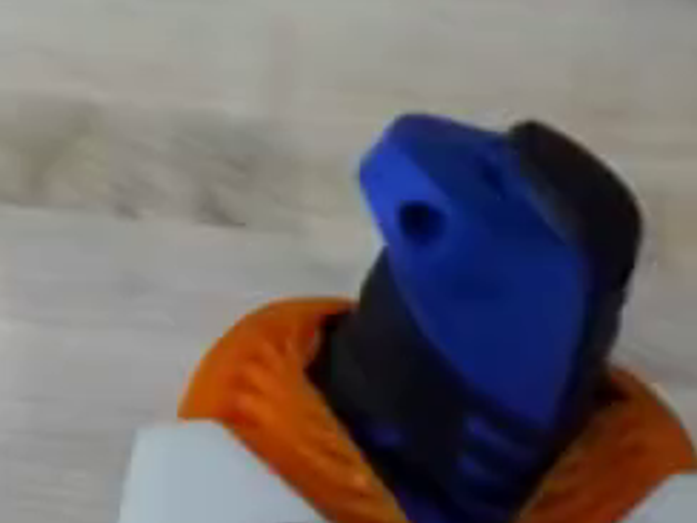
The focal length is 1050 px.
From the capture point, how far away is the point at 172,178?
436 mm

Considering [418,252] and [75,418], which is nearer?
[418,252]

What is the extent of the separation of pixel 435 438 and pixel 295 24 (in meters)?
0.298

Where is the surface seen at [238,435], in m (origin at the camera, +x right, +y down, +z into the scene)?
(-0.017, 0.027, 0.164)

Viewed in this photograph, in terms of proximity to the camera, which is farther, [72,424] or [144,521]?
[72,424]

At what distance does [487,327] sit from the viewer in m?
0.166

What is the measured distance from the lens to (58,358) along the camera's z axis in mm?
433

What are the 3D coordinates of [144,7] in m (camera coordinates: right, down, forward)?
(-0.083, -0.105, 0.444)

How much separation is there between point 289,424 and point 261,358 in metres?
0.015

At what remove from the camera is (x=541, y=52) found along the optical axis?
0.428m

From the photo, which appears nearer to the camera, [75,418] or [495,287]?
[495,287]

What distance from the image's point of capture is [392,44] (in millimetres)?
434

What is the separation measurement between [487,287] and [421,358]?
1.6 centimetres

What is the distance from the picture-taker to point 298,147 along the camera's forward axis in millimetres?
433

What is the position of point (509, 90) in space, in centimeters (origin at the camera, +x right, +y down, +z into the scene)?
(6.7, -7.1, 42.8)

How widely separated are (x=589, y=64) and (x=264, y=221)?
148 millimetres

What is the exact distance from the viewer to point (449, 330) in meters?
0.167

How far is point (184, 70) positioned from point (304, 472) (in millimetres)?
309

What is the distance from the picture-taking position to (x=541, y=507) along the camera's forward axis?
0.522ft

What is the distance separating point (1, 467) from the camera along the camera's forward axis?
0.431 meters

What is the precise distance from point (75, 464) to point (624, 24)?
0.938 ft
